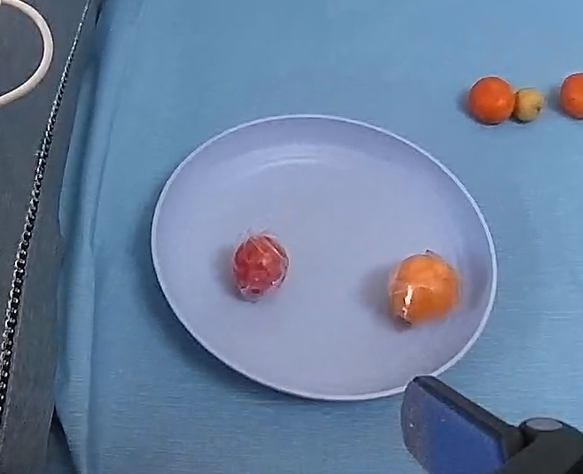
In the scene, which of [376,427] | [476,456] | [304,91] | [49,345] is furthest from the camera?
[304,91]

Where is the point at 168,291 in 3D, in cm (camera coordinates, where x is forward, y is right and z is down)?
(34.3, -6.4, 2.9)

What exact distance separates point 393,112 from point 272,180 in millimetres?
130

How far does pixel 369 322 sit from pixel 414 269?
0.040 meters

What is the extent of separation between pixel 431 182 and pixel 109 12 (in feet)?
0.990

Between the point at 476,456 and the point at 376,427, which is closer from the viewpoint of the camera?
the point at 476,456

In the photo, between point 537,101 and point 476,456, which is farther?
point 537,101

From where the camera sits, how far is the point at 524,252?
42.3cm

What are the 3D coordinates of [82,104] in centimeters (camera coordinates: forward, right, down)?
(44.0, -14.5, -9.3)

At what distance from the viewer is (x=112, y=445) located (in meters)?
0.303

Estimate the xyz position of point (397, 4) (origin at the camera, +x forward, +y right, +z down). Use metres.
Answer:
(0.582, 0.103, -0.213)

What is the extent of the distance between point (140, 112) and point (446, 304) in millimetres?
245

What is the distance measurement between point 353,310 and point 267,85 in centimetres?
20.5

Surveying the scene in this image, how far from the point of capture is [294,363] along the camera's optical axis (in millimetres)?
350

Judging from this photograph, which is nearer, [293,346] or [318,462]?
[318,462]

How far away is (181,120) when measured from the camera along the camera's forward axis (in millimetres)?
454

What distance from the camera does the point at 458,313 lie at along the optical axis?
14.60 inches

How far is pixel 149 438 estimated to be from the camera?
0.312m

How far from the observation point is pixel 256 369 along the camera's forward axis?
341 millimetres

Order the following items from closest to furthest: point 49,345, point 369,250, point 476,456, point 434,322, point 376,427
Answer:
point 476,456
point 49,345
point 376,427
point 434,322
point 369,250

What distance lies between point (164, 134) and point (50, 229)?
12.1 cm

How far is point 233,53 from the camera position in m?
0.514

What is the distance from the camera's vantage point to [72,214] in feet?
1.229
